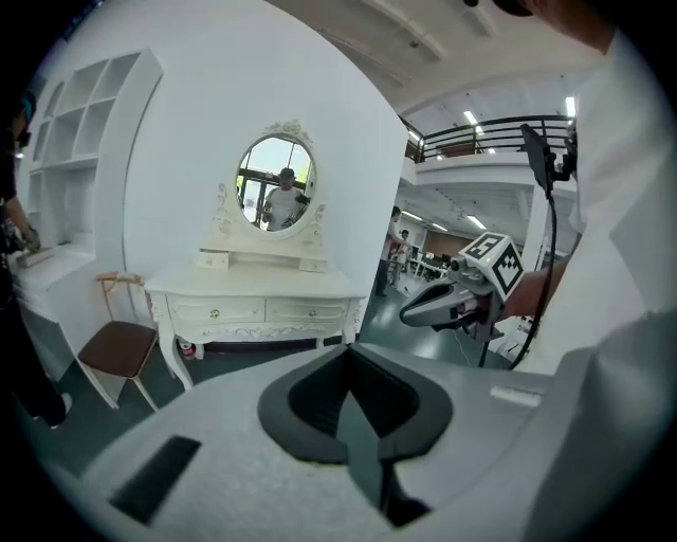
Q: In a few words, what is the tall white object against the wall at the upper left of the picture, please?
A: A white shelving unit
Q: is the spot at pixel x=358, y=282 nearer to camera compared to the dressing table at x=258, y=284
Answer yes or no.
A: No.
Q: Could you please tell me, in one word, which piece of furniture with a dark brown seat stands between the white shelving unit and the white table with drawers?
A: Chair
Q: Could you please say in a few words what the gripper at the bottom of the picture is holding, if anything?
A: Nothing, it is empty
